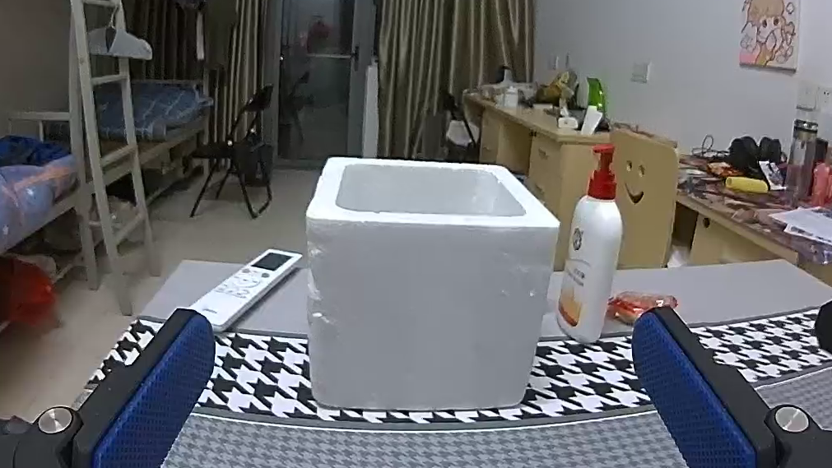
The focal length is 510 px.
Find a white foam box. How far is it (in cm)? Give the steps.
Location: (431, 291)
Edge pixels: (307, 282), (547, 291)
Size in pixels = √((547 − 307)² + (291 − 282)²) = 240 px
Real size ≈ 16.9 cm
Distance = focal length × real size ÷ size in pixels = 510 × 16.9 ÷ 240 = 35.9 cm
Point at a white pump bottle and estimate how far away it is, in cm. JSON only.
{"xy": [592, 250], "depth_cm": 46.1}
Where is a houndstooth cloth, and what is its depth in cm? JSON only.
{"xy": [419, 464], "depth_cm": 30.8}
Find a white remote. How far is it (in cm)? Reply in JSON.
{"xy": [250, 287], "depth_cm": 51.0}
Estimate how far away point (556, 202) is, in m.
2.044
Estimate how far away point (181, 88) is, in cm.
344.2
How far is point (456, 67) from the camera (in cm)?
394.2
